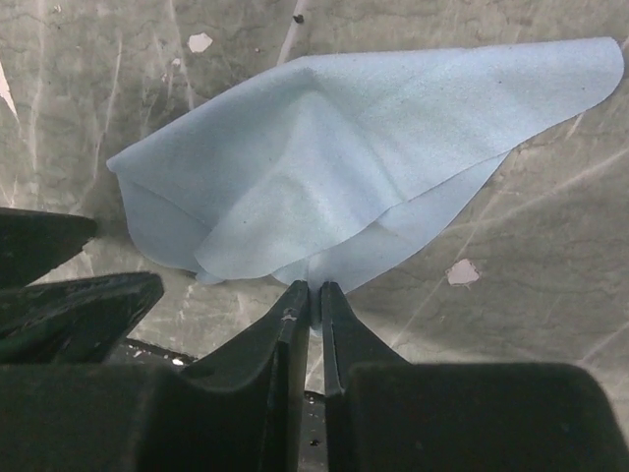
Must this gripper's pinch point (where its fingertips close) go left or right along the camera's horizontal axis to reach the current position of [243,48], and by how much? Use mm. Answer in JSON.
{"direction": "left", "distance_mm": 20}

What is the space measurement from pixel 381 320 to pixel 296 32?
0.318 ft

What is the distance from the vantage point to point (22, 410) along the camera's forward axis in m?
0.032

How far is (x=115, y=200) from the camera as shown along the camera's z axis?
0.168 metres

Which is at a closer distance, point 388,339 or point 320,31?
point 320,31

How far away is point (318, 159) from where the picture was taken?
0.127 m

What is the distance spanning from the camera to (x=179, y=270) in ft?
0.574

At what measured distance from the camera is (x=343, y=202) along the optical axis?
13.1 cm

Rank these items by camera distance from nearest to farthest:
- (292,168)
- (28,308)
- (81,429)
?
(81,429)
(28,308)
(292,168)

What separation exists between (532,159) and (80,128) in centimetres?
15.2

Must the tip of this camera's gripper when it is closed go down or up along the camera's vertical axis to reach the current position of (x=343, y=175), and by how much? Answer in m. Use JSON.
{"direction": "up", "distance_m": 0.036}

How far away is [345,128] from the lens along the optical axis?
4.84 inches

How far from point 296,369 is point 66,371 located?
0.233ft

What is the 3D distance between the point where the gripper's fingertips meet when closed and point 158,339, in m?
0.094

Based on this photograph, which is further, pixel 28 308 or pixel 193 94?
pixel 193 94

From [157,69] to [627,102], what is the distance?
13.1 centimetres

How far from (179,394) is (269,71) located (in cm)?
10.3

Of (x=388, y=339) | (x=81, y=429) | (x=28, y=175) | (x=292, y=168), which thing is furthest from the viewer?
(x=28, y=175)

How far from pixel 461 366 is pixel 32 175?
196 millimetres

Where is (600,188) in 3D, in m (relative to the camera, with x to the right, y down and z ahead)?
(0.074, -0.012, 0.108)

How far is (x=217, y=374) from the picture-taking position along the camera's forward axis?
0.235 ft

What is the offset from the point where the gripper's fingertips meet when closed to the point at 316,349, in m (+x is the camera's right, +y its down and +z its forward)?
(0.001, 0.027, 0.020)

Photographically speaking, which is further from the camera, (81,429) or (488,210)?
(488,210)

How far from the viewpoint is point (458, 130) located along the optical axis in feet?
0.367

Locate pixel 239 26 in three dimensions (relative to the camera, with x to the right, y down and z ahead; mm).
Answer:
(-21, -59, 121)

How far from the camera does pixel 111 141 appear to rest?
155 millimetres

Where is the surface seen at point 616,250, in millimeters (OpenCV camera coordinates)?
(83, 4, 113)
